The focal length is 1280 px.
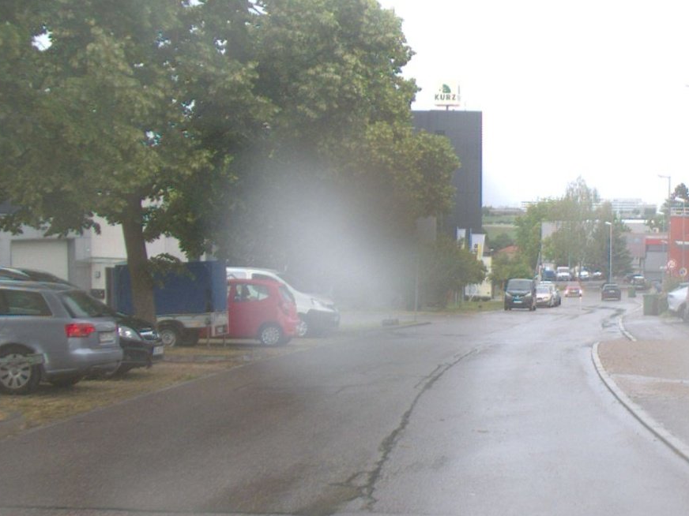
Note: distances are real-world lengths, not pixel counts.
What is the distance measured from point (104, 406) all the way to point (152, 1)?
16.2 feet

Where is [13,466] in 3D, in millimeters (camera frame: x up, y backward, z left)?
(-1687, -11234, 2771)

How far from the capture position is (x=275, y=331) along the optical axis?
1205 inches

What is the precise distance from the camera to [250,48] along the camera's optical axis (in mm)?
26656

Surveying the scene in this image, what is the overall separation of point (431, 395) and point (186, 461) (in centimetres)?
770

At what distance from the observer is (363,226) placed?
35067 mm

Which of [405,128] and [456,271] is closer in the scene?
[405,128]

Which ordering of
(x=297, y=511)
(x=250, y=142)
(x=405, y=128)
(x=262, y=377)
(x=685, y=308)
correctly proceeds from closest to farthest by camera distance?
1. (x=297, y=511)
2. (x=262, y=377)
3. (x=250, y=142)
4. (x=405, y=128)
5. (x=685, y=308)

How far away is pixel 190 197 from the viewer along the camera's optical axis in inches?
1030

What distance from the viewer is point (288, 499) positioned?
930 cm

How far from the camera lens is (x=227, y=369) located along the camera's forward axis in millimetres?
23492

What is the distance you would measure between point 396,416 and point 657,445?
3425 mm

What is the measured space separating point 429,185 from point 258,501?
30123 mm

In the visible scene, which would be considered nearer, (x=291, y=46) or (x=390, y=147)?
(x=291, y=46)

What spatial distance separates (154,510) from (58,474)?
1.83m

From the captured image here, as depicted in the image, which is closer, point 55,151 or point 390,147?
point 55,151

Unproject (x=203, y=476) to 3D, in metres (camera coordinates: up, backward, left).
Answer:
(-1.71, -10.67, 1.14)

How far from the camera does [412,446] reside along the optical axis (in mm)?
12523

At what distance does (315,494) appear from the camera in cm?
957

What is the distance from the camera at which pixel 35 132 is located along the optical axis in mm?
15033

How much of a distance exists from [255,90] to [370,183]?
12.0m

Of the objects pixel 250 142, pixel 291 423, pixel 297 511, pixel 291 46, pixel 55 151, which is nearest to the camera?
pixel 297 511

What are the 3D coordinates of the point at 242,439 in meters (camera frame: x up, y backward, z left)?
(-1.75, -13.11, 1.02)
